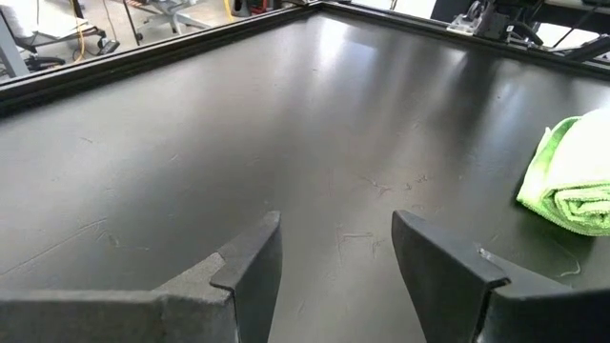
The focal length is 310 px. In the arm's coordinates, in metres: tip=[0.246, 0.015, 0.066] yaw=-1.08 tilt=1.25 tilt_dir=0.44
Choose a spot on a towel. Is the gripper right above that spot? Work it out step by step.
Towel: at (564, 191)
Going straight down, the gripper lands at: (302, 341)
Gap right in the picture ≈ 0.200 m
Gap up in the picture ≈ 0.104 m
Picture right, in the arm's axes = (cos(yaw), sin(yaw)) = (cos(-1.08), sin(-1.08)) = (0.471, -0.882)
Picture up, in the arm's axes = (-sin(yaw), cos(yaw)) = (0.882, 0.471)
Move = gap right · picture right + gap up · picture up = 0.200 · (0.471, -0.882) + 0.104 · (0.882, 0.471) = (0.186, -0.127) m
Goal = tip + move = (0.246, 0.015) + (0.186, -0.127) = (0.432, -0.112) m
Distance to move = √(0.186² + (-0.127)²) = 0.225 m
Lined up (within 0.02 m)? 0.225 ≥ 0.02, so no
